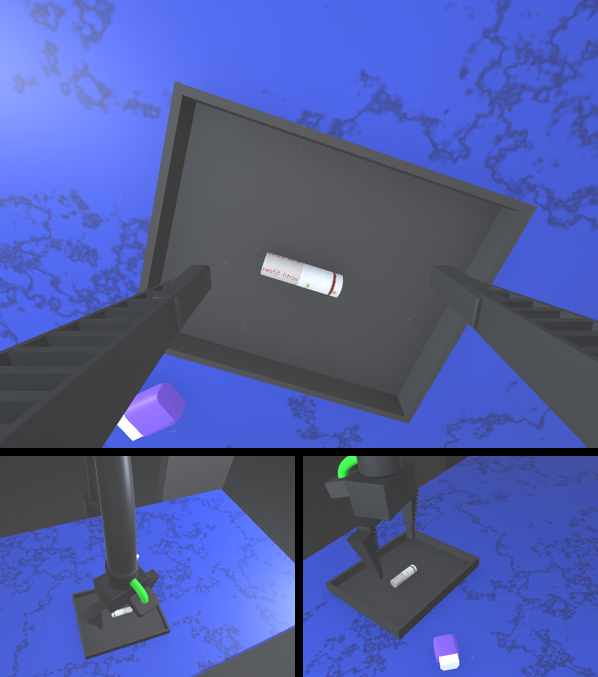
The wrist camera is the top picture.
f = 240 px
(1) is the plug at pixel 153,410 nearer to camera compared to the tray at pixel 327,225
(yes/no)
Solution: no
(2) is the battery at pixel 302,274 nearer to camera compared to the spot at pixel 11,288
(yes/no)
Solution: yes
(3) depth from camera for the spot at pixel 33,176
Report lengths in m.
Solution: 0.151
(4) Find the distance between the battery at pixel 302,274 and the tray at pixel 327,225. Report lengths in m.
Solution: 0.034
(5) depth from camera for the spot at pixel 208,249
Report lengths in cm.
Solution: 15.7
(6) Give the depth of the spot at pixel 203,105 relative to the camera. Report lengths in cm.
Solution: 13.5
